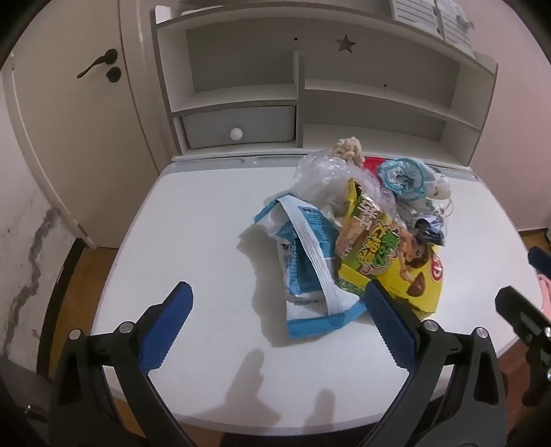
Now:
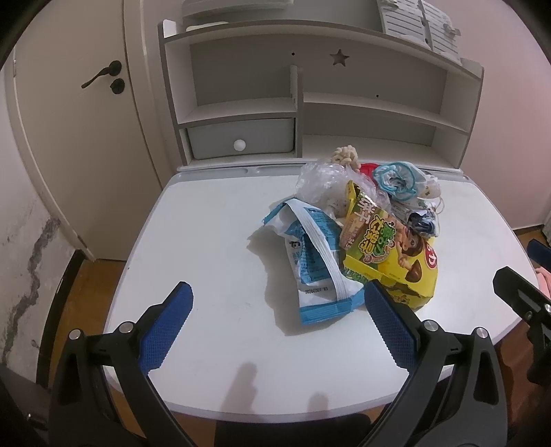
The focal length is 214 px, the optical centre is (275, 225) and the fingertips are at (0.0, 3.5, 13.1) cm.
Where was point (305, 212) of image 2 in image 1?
[299, 212]
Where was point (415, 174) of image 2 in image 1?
[424, 173]
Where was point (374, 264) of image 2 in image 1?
[373, 276]
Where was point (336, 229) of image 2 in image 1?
[332, 233]
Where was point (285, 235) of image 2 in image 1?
[276, 237]
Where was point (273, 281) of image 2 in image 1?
[262, 286]
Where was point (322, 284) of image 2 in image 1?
[312, 296]
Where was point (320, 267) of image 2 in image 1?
[311, 277]
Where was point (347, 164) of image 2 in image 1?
[350, 158]
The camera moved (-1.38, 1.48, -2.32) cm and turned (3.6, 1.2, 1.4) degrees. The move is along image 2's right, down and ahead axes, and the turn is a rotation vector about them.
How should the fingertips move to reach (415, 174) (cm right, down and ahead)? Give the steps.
In image 1: (424, 173)
Lens distortion: too large to triangulate
Depth by eye: about 24.5 cm
Right of the camera: about 19.5 cm
Down from the camera: about -7.0 cm
Offset = (right, down, depth) - fingertips = (19.5, -7.0, 24.5) - (0.0, 3.5, 13.1) = (19.5, -10.5, 11.4) cm
If I closed now, would that point be between the fingertips? no
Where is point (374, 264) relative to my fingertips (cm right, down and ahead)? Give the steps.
In image 1: (373, 276)
Lens distortion: small
Corrected for the turn = (373, 276) rotated by (-3.6, -1.2, -1.4) degrees = (371, 287)
Parallax in y = 287 - 264 = 23 px
Pixels from centre = 287 - 225 = 62 px
Depth = (focal length * move down - pixels from centre * move ahead) / parallax = (214 * 1.48 - 62 * (-2.32)) / 23 = (316.72 - (-143.84)) / 23 = 460.56 / 23 = 20.0 cm
Right of the camera: about 10.2 cm
Down from the camera: about 4.1 cm
Offset = (right, down, depth) - fingertips = (10.2, 4.1, 20.0) - (0.0, 3.5, 13.1) = (10.2, 0.6, 6.9) cm
If I closed now, would that point be between the fingertips? no
